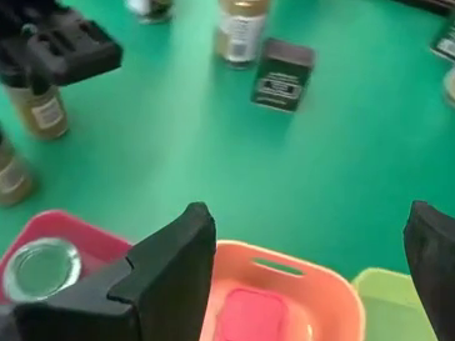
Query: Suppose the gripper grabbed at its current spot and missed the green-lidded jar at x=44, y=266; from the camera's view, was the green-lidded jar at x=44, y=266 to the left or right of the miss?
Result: left
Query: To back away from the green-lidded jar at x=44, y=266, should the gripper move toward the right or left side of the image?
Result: right
